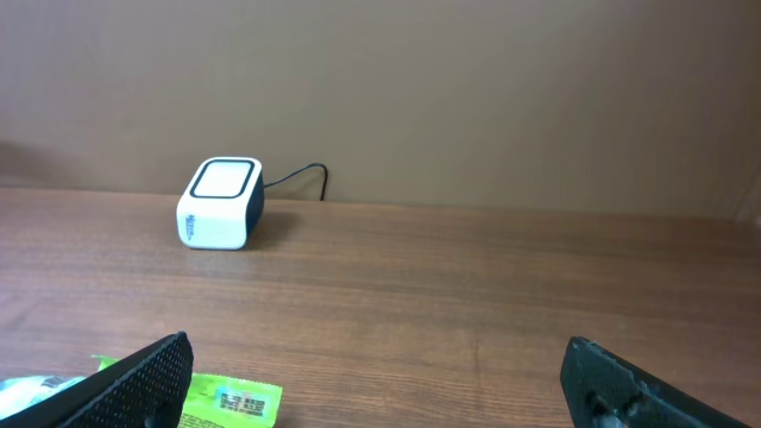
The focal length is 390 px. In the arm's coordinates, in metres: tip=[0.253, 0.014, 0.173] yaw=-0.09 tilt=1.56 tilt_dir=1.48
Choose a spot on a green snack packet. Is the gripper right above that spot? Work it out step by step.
Green snack packet: pixel (228, 402)
Spot straight below the gripper: below the picture
Error right in the picture: about -0.101 m
Error up in the picture: about 0.113 m
Picture right, in the arm's axes = (cos(yaw), sin(yaw)) = (cos(-0.09), sin(-0.09)) = (0.996, -0.090)
Picture up, in the arm's axes = (-sin(yaw), cos(yaw)) = (0.090, 0.996)
Move = error right * picture right + error up * picture up = -0.101 * (0.996, -0.090) + 0.113 * (0.090, 0.996) = (-0.090, 0.122) m
Target = tip + move = (0.253, 0.014) + (-0.090, 0.122) = (0.163, 0.136) m
Distance to move = sqrt((-0.090)^2 + 0.122^2) = 0.152 m
Lined up (within 0.02 m)? 0.152 >= 0.02, so no
